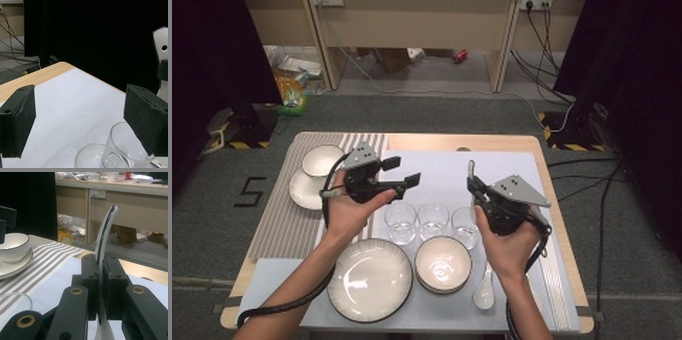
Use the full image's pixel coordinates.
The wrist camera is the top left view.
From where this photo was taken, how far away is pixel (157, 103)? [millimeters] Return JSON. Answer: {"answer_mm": 66}
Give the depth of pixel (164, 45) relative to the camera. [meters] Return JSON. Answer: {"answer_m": 0.171}
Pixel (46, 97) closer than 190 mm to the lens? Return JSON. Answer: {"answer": false}
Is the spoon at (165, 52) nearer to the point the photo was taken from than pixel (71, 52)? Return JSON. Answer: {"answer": true}
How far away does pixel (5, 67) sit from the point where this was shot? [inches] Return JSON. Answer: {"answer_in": 66.8}
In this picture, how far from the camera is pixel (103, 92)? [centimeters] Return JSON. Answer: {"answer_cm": 48.9}
